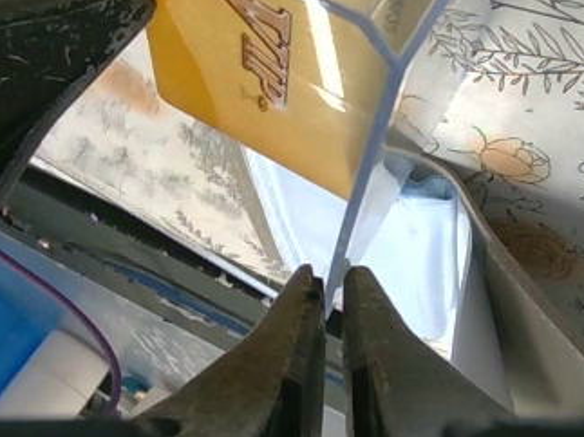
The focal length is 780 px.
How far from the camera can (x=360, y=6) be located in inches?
4.35

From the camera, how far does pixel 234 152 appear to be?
271 mm

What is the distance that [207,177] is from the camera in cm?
30.2

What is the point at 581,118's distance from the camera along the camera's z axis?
6.42 inches

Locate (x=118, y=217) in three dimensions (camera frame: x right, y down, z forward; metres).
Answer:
(-0.090, -0.001, 0.414)

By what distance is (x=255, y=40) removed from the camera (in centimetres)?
13.2

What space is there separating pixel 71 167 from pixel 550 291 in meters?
0.243

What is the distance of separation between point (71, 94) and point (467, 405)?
0.093 meters

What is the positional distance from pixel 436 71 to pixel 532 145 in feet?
0.094

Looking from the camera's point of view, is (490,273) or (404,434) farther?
(490,273)

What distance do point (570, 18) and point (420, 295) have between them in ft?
0.422

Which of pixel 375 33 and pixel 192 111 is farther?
pixel 192 111

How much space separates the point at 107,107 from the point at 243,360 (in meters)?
0.220

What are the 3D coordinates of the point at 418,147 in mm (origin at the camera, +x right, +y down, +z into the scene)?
(34, -19, 205)

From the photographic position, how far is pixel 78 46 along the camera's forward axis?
132 millimetres

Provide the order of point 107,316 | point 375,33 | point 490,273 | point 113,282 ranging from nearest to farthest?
point 375,33
point 490,273
point 113,282
point 107,316

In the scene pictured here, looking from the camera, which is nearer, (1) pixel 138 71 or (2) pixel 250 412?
(2) pixel 250 412

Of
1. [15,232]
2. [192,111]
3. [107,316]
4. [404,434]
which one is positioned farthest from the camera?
[107,316]

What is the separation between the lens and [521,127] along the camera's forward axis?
17.6cm

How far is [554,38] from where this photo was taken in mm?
149

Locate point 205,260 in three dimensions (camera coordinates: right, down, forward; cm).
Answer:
(-4.3, 2.1, 39.7)

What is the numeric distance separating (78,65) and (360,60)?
0.164 ft

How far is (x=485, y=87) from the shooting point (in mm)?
172
